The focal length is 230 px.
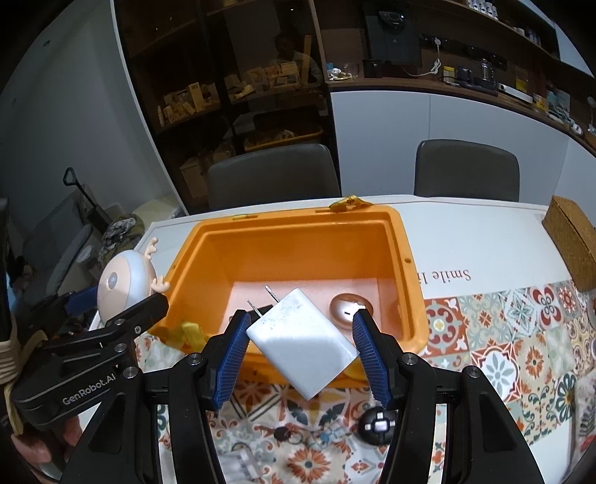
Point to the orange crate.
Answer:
(405, 260)

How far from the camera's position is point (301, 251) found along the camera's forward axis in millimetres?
333

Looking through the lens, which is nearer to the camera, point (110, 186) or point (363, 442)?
point (363, 442)

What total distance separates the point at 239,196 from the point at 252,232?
359 millimetres

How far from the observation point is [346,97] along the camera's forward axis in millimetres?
662

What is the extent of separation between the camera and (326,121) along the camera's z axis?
104.6 centimetres

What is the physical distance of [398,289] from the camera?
0.694 ft

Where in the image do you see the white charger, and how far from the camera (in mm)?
(301, 342), 100 mm

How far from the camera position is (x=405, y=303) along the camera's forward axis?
0.642 ft

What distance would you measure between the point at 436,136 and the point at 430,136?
0.094ft

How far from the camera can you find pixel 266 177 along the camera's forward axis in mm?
600

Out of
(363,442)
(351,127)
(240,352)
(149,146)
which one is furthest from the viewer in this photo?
(149,146)

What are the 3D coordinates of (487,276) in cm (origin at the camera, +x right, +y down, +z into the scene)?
(34.8, 3.7, 32.7)

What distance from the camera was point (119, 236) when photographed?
1.06m

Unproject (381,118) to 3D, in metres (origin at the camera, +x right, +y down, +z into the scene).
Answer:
(0.299, -0.513, 0.708)

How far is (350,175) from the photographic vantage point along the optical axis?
890 mm

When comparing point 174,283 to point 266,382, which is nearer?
point 174,283

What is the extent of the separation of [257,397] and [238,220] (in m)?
0.25

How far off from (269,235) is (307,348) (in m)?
0.23
